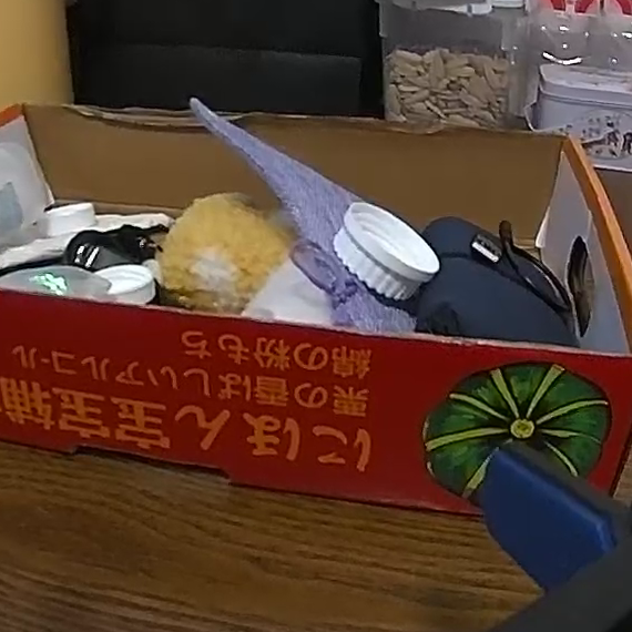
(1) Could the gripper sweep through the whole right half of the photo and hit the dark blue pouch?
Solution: Yes
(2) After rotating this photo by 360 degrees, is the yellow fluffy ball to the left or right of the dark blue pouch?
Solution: Left
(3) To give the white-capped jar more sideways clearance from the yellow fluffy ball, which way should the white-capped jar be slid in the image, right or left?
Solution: Right
